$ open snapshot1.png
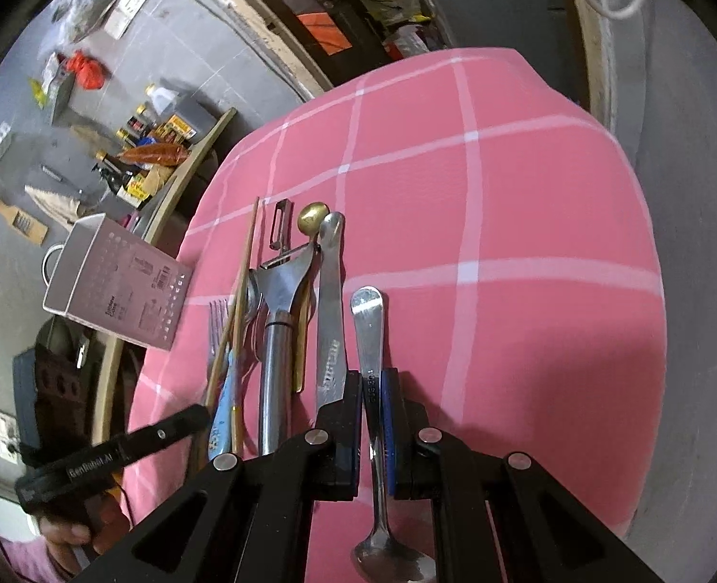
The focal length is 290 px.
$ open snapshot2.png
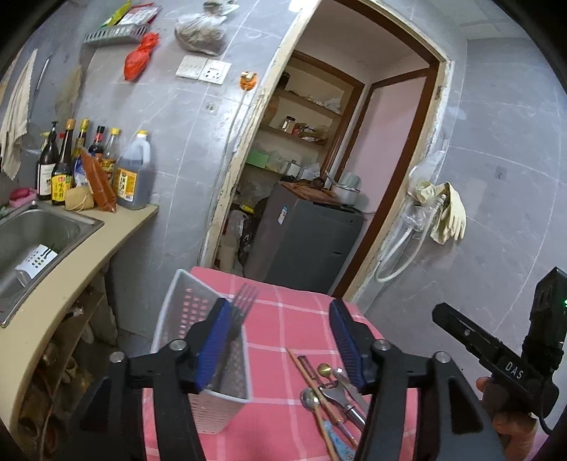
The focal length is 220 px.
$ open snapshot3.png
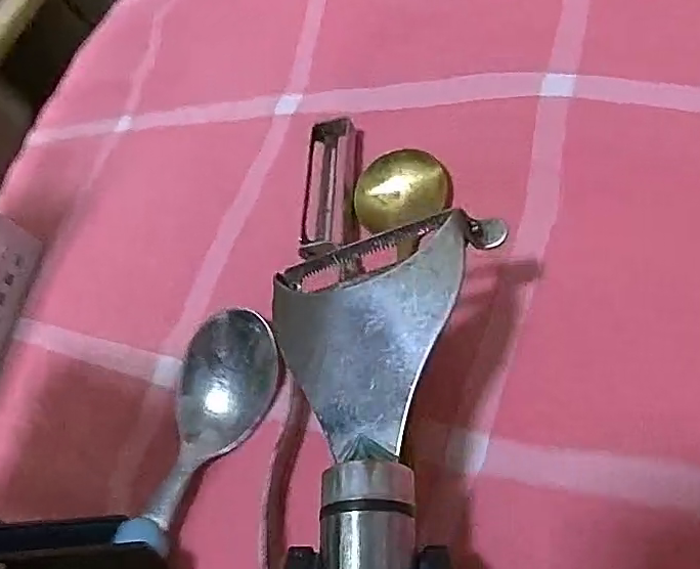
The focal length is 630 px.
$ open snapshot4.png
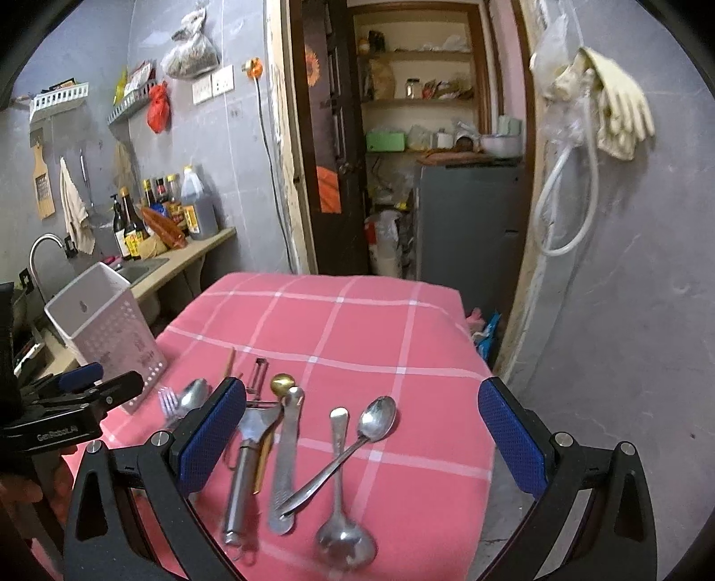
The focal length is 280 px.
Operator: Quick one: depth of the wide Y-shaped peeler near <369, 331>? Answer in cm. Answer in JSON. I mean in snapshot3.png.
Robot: {"estimate_cm": 12.6}
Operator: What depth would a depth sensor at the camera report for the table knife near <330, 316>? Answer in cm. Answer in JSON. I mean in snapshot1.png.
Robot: {"estimate_cm": 15.9}
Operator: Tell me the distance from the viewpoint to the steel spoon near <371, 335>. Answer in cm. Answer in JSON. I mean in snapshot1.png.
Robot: {"estimate_cm": 13.4}
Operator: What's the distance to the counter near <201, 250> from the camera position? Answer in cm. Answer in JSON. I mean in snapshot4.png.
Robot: {"estimate_cm": 69.6}
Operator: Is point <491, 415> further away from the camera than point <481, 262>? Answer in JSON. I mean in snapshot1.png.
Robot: {"estimate": false}
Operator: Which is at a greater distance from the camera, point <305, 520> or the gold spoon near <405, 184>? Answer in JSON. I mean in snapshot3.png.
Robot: {"estimate": "gold spoon near <405, 184>"}
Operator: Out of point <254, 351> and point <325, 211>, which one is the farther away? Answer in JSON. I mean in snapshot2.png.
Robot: {"estimate": "point <325, 211>"}
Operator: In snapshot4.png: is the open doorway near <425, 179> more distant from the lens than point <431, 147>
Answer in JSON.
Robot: {"estimate": false}
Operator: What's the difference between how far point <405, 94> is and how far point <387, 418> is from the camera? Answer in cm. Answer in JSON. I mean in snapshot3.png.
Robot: {"estimate_cm": 8.1}
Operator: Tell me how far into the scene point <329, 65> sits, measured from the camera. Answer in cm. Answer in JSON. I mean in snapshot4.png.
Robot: {"estimate_cm": 108.0}
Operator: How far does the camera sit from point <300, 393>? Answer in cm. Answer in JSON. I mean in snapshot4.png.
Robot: {"estimate_cm": 27.6}
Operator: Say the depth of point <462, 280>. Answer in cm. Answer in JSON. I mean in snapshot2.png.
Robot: {"estimate_cm": 58.9}
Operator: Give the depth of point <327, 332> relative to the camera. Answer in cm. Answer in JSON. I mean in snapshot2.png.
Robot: {"estimate_cm": 42.8}
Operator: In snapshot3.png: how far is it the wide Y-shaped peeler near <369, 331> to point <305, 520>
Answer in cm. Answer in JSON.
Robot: {"estimate_cm": 5.4}
